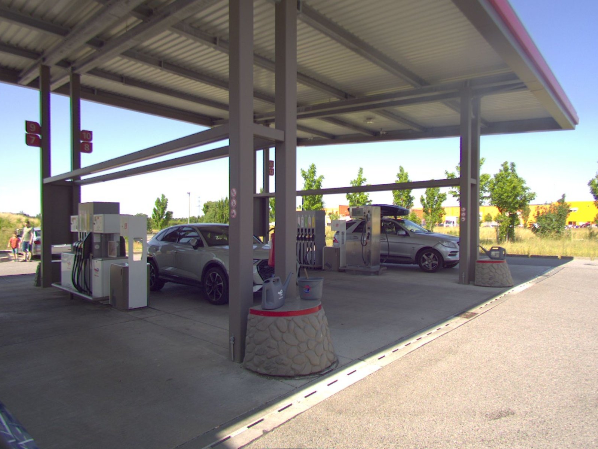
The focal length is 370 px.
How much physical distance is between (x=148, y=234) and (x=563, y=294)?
832 centimetres

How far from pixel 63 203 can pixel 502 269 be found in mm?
11161

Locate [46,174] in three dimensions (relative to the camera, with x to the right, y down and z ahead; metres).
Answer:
(-6.45, -1.23, 9.38)

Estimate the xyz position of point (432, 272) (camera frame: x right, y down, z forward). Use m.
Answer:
(4.09, 1.44, 11.52)

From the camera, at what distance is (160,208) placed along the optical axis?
130ft

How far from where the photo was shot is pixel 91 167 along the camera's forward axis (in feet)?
22.6

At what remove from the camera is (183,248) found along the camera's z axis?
7833 mm

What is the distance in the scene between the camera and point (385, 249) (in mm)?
12494

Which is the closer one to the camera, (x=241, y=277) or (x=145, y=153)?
(x=145, y=153)

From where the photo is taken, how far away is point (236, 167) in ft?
12.8

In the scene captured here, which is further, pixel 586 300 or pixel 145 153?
pixel 586 300

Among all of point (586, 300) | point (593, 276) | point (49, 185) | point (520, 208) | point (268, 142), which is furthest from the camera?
point (520, 208)

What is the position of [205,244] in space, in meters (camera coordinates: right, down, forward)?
(-1.88, 0.38, 7.42)

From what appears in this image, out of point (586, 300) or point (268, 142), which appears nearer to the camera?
point (268, 142)

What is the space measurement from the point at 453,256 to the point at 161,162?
28.8 feet

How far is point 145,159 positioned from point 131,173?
1.95 metres

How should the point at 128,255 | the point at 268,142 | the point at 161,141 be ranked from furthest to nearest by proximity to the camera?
1. the point at 128,255
2. the point at 161,141
3. the point at 268,142

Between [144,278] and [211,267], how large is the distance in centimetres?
124

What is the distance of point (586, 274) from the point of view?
10.9 m

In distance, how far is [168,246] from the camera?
8.29 meters

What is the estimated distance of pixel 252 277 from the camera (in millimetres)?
6677

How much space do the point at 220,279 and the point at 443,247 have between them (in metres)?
7.31

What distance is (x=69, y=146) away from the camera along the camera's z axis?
993cm
